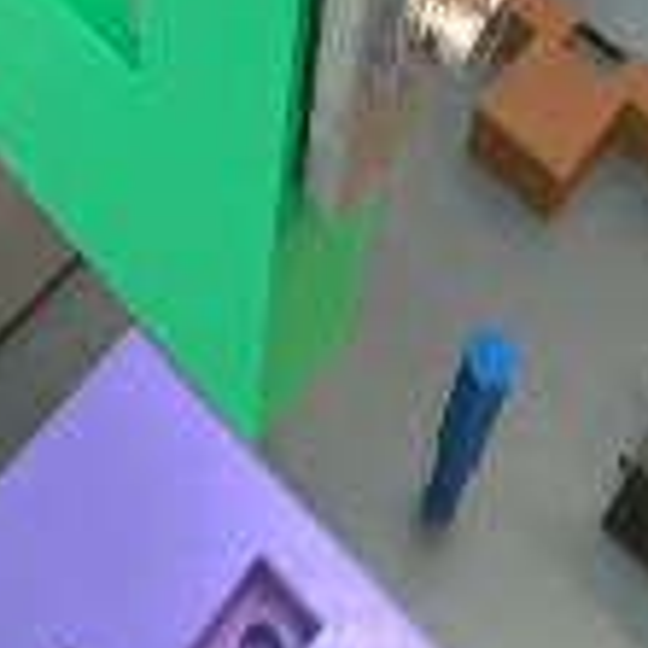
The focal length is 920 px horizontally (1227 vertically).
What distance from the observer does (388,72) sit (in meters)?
0.124

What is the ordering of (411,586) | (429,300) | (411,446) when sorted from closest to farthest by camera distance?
(411,586) → (411,446) → (429,300)

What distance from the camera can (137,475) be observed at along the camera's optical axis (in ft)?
1.271

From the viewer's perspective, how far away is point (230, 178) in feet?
0.500

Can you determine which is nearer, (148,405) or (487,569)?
(148,405)

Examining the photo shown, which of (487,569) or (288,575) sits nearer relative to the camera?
(288,575)

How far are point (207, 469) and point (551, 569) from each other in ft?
0.565

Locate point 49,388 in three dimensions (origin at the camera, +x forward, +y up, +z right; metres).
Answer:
(0.462, -0.025, -0.142)

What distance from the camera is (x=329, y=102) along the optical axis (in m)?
0.132

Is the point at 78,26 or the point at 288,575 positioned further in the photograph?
the point at 288,575

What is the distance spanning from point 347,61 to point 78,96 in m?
0.072

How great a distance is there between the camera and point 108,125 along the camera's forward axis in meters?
0.171

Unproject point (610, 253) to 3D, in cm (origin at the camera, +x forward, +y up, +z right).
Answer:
(54.5, 3.1, 16.1)

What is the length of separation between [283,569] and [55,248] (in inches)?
7.70

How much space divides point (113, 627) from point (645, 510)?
0.796 feet

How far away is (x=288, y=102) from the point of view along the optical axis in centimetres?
13.4

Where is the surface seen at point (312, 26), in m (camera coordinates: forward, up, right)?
(0.130, 0.032, -0.002)

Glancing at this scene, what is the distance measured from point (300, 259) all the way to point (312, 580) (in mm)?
229

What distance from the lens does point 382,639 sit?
371mm

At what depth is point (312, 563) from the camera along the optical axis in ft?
1.250

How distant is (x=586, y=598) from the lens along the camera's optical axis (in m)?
0.449

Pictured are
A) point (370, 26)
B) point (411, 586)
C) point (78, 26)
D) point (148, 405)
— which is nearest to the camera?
point (370, 26)

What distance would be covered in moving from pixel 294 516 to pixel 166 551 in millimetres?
55
